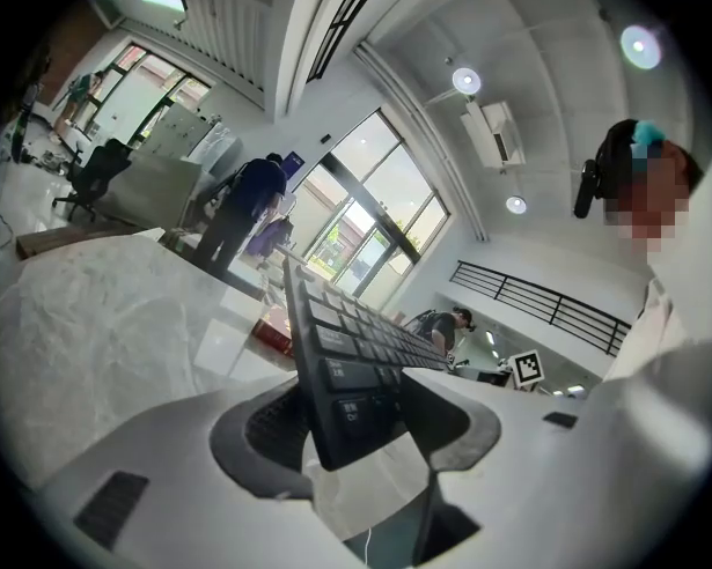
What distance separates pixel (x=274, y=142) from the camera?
1.98 meters
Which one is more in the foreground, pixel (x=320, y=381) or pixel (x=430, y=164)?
Pixel (x=320, y=381)
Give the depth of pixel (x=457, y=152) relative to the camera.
2.47 meters
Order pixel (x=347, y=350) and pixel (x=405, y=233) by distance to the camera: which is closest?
Pixel (x=347, y=350)
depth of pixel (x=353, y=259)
3.47 meters
